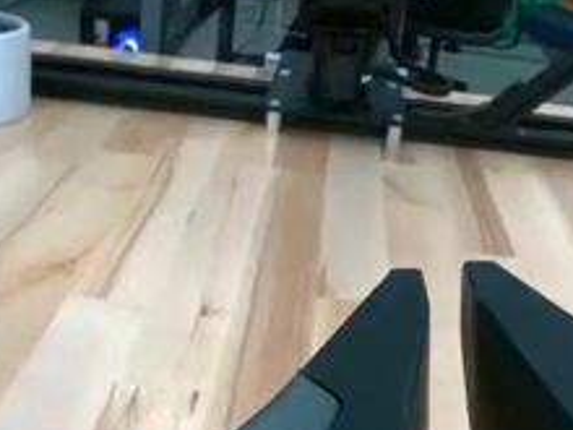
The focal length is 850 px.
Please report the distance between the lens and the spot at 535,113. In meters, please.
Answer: 0.817
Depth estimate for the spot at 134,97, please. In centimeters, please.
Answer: 76.8
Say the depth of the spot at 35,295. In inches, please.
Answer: 18.4
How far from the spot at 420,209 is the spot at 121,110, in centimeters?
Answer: 29.3
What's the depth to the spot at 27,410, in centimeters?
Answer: 38.1
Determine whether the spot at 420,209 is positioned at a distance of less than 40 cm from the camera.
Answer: no
